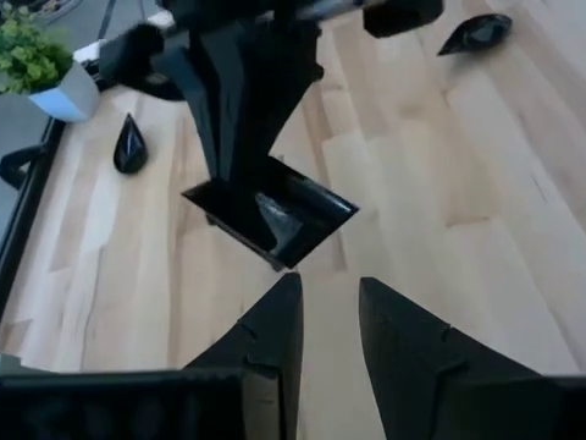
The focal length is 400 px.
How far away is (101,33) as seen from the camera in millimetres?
2989

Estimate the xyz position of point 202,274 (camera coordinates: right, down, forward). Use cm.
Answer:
(-8.9, 5.3, 38.7)

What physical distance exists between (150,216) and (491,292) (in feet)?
1.17

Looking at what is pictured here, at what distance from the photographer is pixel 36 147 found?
1.922 feet

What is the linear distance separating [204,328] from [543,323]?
0.876 ft

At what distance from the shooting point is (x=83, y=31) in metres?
3.12

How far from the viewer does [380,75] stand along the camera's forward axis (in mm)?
447

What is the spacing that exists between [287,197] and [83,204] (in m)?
0.41

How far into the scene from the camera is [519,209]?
1.015 feet

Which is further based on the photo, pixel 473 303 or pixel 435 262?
pixel 435 262

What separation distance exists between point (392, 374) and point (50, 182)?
0.62 meters

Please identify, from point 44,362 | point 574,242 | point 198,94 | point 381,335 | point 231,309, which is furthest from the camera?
point 44,362

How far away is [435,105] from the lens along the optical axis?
15.59 inches

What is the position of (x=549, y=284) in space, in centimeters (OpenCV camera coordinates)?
(18.1, 4.5, 27.4)

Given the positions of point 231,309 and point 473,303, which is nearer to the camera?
point 473,303

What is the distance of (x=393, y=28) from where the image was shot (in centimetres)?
18.0

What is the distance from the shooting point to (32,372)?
8.78 inches

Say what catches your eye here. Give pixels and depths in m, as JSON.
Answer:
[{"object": "plant", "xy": [26, 55], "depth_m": 0.522}, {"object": "held plate", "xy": [270, 220], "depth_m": 0.192}]
